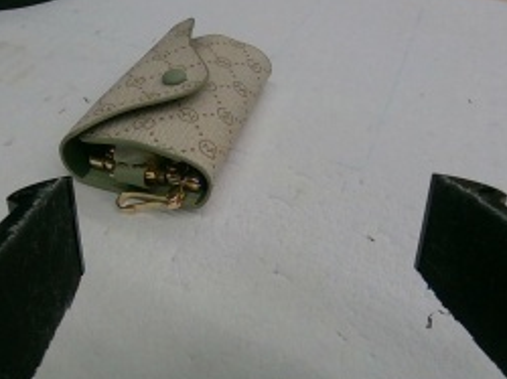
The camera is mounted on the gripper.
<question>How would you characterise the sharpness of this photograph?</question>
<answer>The image is somewhat soft and grainy, although the main object remains clearly recognisable.</answer>
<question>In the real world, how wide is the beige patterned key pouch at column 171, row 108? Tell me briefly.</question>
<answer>It measures about 58 mm.</answer>
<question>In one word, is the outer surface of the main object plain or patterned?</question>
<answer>Patterned</answer>
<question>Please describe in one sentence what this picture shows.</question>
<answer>A beige pouch with a snap-fastened flap and gold-coloured metal hardware inside rests on a white surface, with two black gripper jaws visible at the sides.</answer>
